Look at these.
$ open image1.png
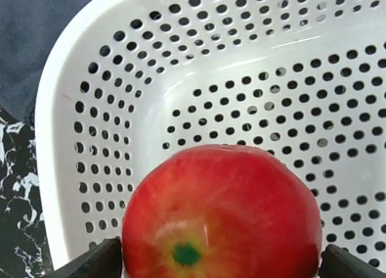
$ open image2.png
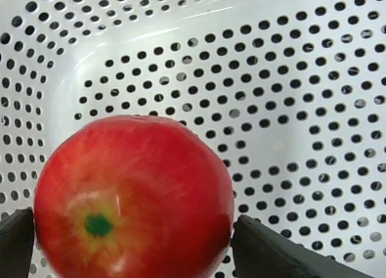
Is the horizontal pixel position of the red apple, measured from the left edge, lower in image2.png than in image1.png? Yes.
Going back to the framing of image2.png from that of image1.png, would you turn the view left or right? Right.
